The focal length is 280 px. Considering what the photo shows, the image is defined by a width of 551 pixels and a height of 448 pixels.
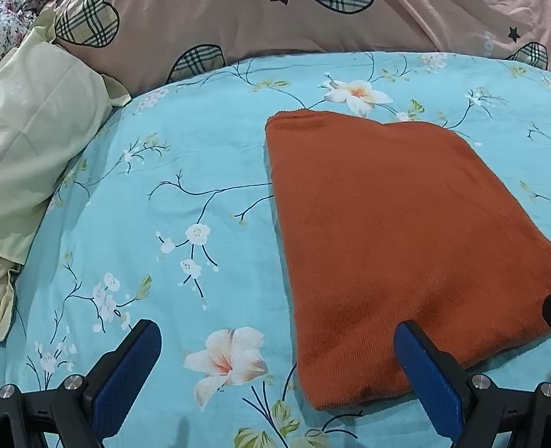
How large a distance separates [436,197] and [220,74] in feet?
1.486

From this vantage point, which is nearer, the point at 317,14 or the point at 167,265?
the point at 167,265

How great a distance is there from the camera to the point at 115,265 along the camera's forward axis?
0.892 feet

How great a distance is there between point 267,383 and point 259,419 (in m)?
0.027

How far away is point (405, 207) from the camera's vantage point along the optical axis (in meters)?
0.217

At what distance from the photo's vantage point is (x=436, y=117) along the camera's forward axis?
35.2 cm

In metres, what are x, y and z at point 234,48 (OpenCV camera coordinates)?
(-0.081, -0.351, 0.480)

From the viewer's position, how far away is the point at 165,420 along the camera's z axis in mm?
160

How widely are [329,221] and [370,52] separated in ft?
1.440

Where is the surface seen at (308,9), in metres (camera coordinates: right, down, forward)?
(0.061, -0.404, 0.413)

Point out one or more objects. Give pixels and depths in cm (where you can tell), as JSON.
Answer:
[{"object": "pale yellow pillow", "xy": [0, 153]}, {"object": "turquoise floral sheet", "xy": [192, 208], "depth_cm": 30.9}]

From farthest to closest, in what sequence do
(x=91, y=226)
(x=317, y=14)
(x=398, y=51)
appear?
1. (x=398, y=51)
2. (x=317, y=14)
3. (x=91, y=226)

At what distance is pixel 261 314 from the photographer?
213mm

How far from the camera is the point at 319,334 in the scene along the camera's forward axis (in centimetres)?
16.9

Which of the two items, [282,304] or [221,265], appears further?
[221,265]

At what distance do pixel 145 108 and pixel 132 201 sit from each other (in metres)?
0.250

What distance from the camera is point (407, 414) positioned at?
0.463ft

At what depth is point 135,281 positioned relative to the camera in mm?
253
